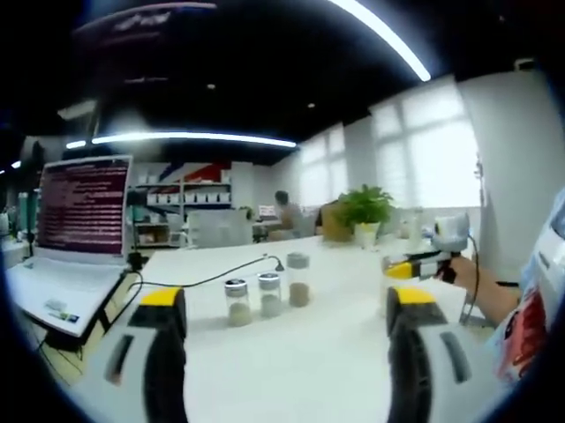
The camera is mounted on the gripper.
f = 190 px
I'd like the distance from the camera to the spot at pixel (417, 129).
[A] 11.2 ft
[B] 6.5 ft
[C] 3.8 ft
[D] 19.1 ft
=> [B]
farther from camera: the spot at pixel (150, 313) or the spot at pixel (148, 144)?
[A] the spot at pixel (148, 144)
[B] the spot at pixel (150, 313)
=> [A]
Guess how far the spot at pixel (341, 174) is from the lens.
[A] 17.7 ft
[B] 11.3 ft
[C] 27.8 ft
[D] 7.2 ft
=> [B]
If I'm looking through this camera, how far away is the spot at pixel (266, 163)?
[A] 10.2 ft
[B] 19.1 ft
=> [B]
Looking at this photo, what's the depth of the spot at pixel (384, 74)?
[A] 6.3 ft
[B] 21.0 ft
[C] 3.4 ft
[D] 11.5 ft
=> [A]
